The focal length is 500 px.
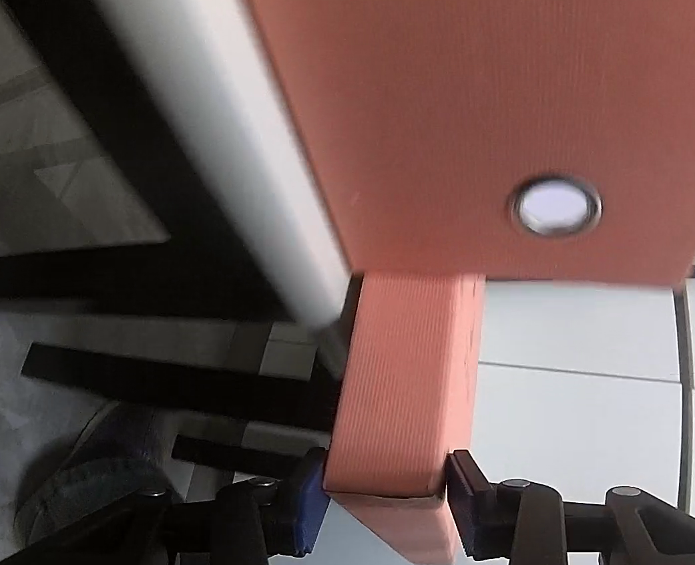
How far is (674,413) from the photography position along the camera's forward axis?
22.39 inches

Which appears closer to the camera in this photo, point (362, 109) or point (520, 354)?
point (362, 109)

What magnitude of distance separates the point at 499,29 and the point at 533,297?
0.668 m

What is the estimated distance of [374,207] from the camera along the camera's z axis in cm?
14.1

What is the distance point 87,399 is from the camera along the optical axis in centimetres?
55.2

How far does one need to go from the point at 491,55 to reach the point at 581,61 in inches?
0.75

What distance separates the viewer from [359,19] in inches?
3.75

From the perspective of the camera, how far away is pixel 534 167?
0.381 feet

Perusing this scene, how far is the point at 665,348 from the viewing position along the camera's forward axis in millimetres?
619

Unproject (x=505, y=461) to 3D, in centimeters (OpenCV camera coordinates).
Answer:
(20.3, 23.0, 59.5)

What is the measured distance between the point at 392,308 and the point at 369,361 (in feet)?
0.064

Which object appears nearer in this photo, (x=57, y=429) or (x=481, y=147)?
(x=481, y=147)

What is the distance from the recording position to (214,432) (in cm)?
71.3

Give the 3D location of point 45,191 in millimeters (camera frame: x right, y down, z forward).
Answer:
(-343, -112, 487)

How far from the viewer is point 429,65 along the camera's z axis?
0.332 ft

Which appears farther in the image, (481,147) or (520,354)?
(520,354)

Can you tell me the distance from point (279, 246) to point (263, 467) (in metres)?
0.600

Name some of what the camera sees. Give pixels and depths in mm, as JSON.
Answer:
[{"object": "big orange box lid", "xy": [500, 81], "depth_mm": 100}]
